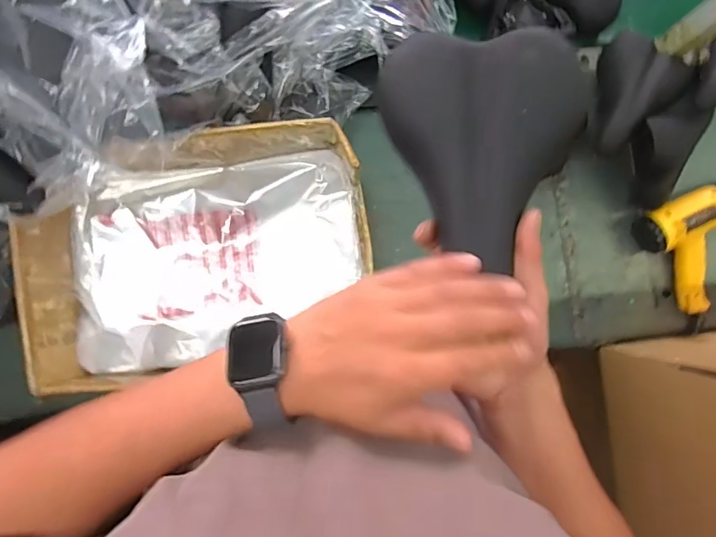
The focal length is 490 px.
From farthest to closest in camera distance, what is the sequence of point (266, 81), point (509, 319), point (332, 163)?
point (332, 163)
point (266, 81)
point (509, 319)

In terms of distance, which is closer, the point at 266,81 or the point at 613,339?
the point at 266,81

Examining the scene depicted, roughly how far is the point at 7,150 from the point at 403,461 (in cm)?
56.6

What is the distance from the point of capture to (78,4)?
51.3cm

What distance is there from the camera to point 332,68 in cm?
75.2

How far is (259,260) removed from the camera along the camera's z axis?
0.785 metres

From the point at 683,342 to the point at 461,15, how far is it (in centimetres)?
67.6

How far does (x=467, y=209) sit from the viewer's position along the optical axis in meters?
0.350

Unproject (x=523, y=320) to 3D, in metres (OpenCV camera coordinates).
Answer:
(0.112, 0.034, 0.322)

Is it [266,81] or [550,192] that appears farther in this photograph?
[550,192]

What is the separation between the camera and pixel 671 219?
30.46 inches

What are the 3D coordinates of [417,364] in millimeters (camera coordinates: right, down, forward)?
(38, 59, 305)

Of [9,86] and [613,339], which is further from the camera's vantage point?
[613,339]

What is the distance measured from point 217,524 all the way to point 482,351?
0.171m

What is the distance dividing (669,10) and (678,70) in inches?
11.75

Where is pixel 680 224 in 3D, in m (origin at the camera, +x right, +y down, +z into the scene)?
(0.544, -0.074, 0.771)

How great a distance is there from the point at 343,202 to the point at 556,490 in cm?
50.4

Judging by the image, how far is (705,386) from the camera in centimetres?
60.3

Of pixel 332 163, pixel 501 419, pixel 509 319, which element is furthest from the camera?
pixel 332 163

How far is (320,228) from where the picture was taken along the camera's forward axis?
30.67 inches

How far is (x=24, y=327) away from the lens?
2.032 feet

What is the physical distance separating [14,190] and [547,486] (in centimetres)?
64.3

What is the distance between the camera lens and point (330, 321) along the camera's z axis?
13.06 inches
